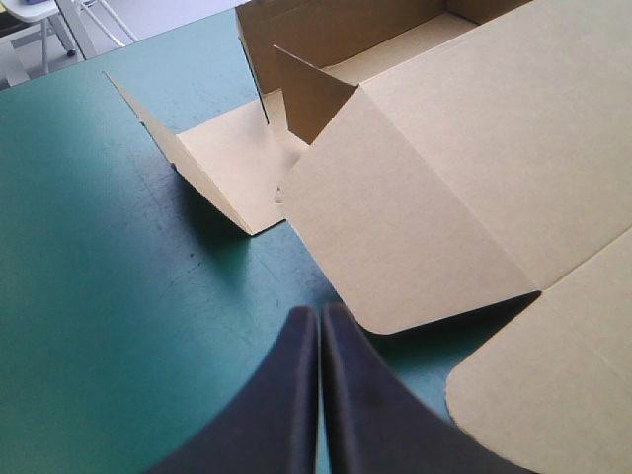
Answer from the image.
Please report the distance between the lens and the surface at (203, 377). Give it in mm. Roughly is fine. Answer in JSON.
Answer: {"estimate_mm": 307}
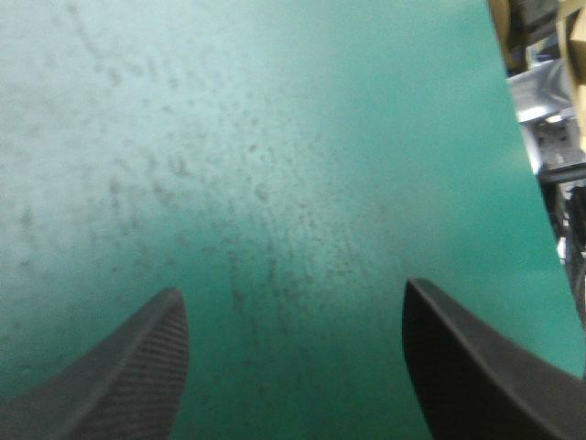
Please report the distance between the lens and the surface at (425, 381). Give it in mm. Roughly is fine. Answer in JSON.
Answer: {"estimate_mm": 104}
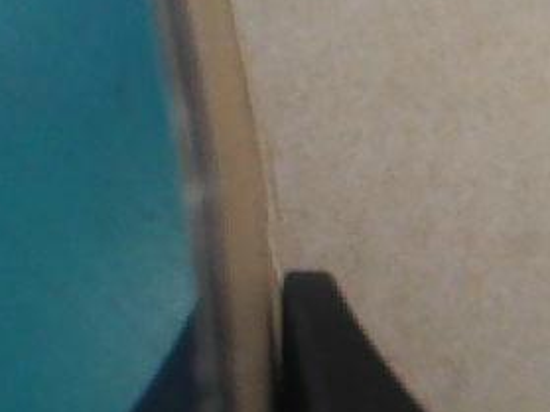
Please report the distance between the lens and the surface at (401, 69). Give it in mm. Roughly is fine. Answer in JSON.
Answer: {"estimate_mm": 246}
